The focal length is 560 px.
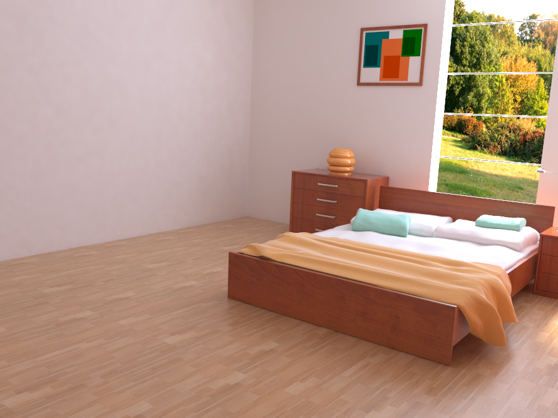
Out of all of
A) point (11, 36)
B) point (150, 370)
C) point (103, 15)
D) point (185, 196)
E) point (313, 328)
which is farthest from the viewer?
point (185, 196)

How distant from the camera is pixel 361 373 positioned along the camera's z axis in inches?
98.7

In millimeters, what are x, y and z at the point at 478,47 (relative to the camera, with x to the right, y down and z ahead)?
(2303, -1864, 6462)

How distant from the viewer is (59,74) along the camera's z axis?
4.25m

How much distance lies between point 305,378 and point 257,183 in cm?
383

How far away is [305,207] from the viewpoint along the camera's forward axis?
526 cm

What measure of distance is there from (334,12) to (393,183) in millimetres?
1723

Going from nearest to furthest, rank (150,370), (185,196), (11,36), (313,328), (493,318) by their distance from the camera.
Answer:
(150,370) < (493,318) < (313,328) < (11,36) < (185,196)

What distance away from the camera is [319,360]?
262cm

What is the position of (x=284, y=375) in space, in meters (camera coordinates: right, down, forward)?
(0.02, 0.74, 2.46)

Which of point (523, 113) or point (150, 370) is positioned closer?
point (150, 370)

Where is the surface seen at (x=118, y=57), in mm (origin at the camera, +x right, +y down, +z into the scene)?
(-1332, -1261, 4643)

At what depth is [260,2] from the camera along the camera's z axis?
5.82 metres

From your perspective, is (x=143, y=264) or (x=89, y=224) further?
(x=89, y=224)

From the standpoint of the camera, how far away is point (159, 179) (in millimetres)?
5164

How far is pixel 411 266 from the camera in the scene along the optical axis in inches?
122

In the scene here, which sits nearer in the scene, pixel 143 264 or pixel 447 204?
pixel 143 264

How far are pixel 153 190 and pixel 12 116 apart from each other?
144cm

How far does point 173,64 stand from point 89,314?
110 inches

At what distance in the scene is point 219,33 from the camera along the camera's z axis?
18.1 feet

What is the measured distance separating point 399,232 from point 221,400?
219cm

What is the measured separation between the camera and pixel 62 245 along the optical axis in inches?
176

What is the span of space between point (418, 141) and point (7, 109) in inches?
130
